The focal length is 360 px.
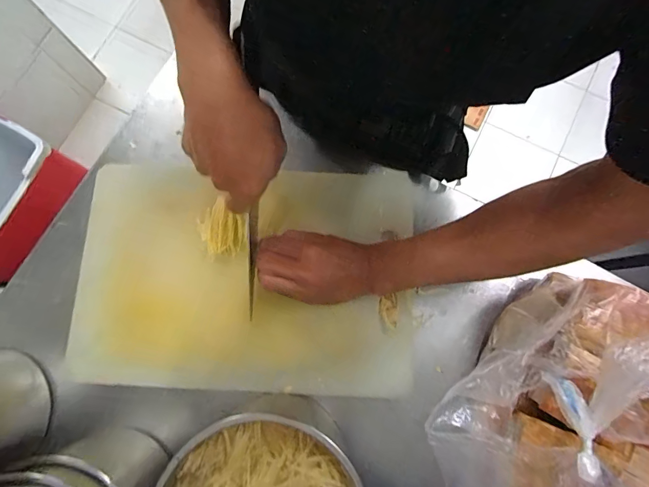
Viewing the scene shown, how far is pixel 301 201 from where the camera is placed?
0.443m

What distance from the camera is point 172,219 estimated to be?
0.454m

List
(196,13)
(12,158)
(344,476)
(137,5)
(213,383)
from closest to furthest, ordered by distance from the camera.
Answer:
(196,13), (344,476), (213,383), (12,158), (137,5)

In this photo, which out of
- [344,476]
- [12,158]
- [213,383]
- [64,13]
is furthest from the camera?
[64,13]

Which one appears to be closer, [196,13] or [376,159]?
[196,13]

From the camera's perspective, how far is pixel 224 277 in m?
0.430

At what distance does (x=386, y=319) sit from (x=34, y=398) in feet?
1.320

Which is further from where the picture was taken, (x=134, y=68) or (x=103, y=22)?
(x=103, y=22)

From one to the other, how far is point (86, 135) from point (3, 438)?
1.376 meters

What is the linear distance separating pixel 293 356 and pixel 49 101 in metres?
1.410

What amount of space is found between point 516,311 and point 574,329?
54 mm

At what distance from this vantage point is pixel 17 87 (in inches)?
44.91

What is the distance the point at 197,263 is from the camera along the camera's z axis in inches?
17.34

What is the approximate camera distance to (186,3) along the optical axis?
0.266m

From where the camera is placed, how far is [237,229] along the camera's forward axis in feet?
1.405

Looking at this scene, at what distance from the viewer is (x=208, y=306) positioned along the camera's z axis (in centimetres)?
42.2

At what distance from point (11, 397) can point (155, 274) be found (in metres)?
0.187

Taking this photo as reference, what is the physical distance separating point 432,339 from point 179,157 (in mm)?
386

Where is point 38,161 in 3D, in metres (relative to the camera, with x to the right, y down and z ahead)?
(-0.818, -0.234, 1.028)

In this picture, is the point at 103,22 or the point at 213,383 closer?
the point at 213,383

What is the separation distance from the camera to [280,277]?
0.353m

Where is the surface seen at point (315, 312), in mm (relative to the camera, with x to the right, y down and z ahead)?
(-10, 80, 420)

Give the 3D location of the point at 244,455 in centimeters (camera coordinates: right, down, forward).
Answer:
(-7.0, 18.5, 31.5)
